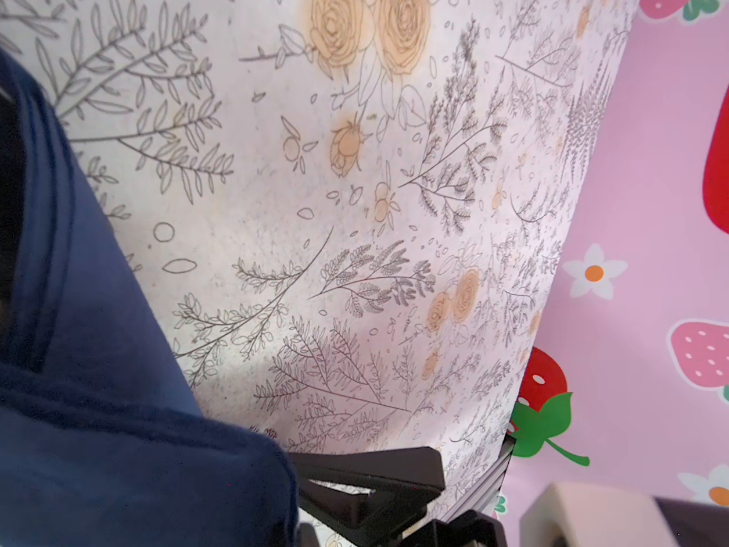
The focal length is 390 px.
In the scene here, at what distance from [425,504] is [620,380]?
0.45 meters

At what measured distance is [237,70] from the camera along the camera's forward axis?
119 mm

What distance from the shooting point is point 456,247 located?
274 mm

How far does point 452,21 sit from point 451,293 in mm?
149

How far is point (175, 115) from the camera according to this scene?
0.349ft

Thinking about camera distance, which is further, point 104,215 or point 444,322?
point 444,322

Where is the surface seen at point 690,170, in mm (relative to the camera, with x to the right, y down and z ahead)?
(328, -95, 488)

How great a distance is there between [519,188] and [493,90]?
0.318 feet

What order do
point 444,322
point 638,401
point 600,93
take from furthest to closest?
1. point 638,401
2. point 600,93
3. point 444,322

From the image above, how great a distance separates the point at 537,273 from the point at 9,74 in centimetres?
45.0

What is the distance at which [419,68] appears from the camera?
0.640 feet

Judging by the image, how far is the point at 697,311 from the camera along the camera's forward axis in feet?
1.59

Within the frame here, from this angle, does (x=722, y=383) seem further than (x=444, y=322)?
Yes

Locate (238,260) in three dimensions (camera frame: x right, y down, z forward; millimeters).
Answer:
(-45, -4, 134)

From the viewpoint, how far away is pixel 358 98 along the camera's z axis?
0.17m

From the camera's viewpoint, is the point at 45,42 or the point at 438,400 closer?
the point at 45,42

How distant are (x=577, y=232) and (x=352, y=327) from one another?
0.44m

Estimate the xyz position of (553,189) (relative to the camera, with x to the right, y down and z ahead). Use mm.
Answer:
(169, -68, 410)

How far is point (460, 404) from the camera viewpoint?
0.36 metres

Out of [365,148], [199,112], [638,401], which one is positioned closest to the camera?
[199,112]

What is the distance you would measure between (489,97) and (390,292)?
12.5cm

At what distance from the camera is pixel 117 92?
9.3cm

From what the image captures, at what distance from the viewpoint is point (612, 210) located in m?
0.53
